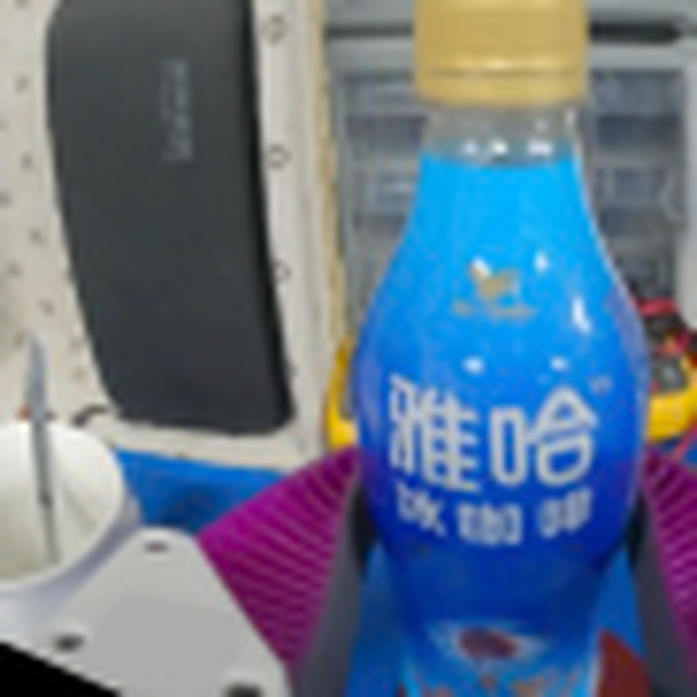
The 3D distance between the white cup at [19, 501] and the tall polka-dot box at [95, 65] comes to 0.178 metres.
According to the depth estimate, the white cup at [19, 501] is 0.224 metres from the camera.
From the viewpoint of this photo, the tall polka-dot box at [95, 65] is 0.253 metres away.
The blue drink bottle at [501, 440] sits 0.103 metres from the camera.
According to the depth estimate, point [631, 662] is 0.213 metres from the camera.
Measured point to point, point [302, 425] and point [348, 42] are 0.193 metres apart.
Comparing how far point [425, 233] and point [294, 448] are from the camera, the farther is point [294, 448].
